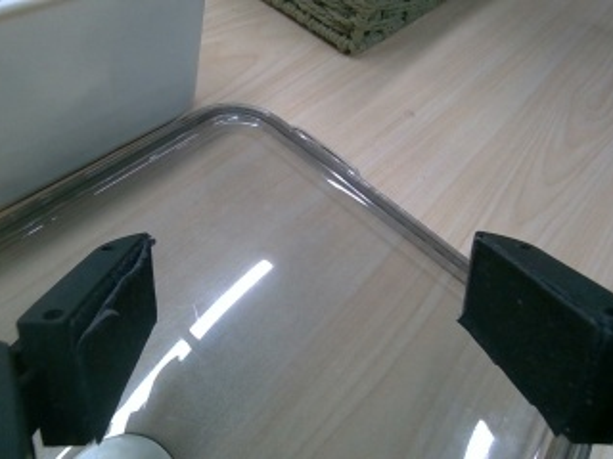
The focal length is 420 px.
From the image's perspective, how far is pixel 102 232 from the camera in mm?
153

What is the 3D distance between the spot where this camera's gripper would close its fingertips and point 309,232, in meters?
0.064

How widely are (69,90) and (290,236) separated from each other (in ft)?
0.317

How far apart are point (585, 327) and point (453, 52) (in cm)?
26.3

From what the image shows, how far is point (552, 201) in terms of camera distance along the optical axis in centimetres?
22.6

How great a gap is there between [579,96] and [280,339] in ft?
0.886

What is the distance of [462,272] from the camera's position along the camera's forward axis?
184mm

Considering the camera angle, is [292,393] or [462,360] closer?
[292,393]

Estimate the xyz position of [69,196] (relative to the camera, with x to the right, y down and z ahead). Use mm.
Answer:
(-94, -13, 157)

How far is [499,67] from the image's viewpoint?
289 millimetres

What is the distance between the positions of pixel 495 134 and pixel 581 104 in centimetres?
8.7

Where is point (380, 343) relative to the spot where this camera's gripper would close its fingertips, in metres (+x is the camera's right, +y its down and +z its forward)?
(0.027, 0.035, 0.043)

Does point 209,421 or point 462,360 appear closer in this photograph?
point 209,421

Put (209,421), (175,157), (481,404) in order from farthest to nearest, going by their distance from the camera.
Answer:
(175,157), (481,404), (209,421)

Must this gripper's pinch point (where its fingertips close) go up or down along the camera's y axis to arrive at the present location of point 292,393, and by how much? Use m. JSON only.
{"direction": "down", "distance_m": 0.047}

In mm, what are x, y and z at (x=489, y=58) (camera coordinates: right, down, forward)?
(124, -117, 293)

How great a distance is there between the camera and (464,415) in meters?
0.149

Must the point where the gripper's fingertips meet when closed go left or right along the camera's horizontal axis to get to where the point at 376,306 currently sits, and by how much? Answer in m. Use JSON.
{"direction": "right", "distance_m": 0.027}

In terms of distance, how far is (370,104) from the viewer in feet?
0.777

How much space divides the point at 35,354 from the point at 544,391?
8.6 centimetres

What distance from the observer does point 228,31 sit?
0.805ft

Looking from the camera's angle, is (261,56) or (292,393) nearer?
(292,393)

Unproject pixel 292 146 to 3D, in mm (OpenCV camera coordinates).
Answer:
(-7, -40, 202)

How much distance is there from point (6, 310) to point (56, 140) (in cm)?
6.2

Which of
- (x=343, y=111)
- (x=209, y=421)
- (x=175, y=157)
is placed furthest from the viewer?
(x=343, y=111)

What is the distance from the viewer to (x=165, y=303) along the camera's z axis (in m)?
0.145

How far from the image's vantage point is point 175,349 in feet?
0.450
